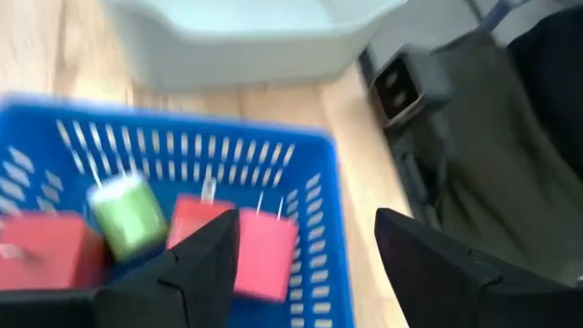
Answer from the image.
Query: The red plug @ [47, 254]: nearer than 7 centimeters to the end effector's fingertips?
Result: no
